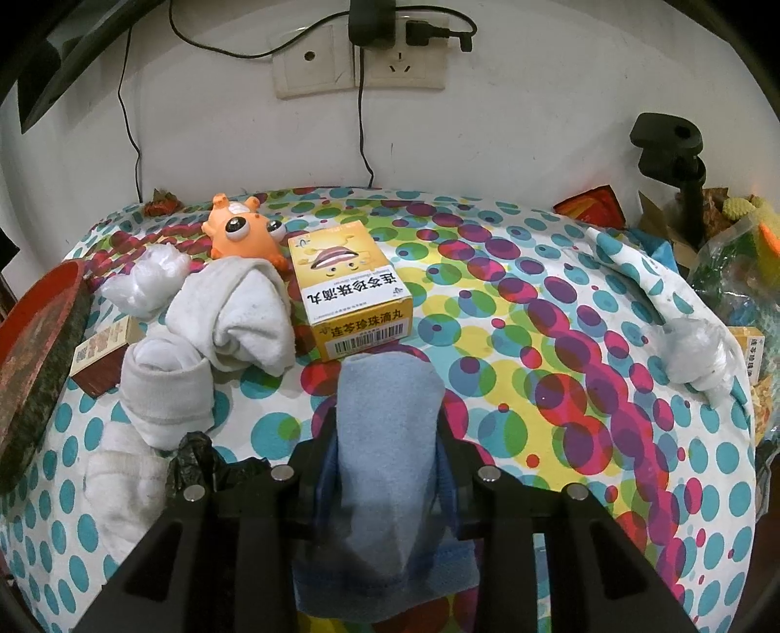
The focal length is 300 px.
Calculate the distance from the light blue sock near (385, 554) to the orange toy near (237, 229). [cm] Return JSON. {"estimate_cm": 19.4}
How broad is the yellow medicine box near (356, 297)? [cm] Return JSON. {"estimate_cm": 5.0}
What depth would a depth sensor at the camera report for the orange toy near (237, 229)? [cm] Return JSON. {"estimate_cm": 17.0}
